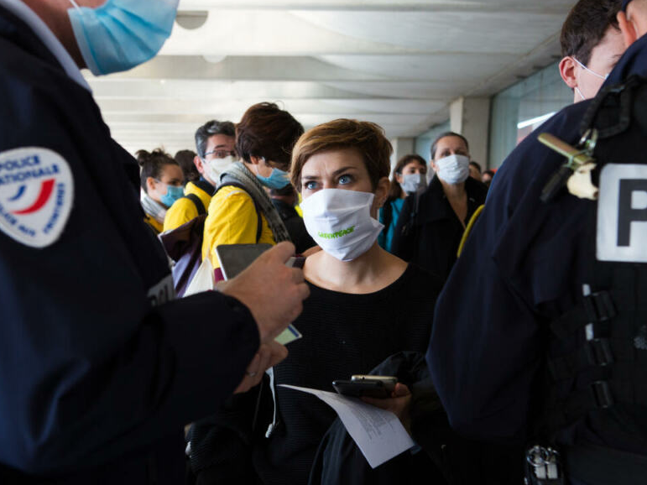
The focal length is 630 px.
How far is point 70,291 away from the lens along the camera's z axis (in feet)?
2.96

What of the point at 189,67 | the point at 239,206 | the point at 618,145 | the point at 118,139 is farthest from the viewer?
the point at 118,139

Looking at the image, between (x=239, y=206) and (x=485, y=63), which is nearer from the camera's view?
(x=239, y=206)

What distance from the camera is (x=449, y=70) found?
13935mm

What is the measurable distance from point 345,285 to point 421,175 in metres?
6.05

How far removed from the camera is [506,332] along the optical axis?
1444 mm

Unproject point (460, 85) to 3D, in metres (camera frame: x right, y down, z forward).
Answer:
(3.38, -3.88, 15.52)

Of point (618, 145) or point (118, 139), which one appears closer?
point (618, 145)

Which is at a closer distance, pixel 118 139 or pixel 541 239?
pixel 541 239

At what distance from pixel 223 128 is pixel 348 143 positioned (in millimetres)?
2735

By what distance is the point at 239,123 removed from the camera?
3.97m

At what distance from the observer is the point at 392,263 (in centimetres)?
243

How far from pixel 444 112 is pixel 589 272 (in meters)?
20.4

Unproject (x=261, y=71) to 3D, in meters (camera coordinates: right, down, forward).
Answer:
(-1.46, -4.02, 14.93)

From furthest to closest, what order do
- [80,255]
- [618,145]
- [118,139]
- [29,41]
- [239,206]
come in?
1. [118,139]
2. [239,206]
3. [618,145]
4. [29,41]
5. [80,255]

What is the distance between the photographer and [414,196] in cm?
558

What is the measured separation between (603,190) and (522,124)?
245 cm

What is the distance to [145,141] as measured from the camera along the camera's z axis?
34.3 meters

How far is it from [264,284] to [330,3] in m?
8.47

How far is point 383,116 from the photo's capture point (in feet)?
72.5

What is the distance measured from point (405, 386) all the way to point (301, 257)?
0.87 meters

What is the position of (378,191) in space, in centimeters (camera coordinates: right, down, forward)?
(23, -21, 266)

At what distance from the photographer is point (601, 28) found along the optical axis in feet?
7.19
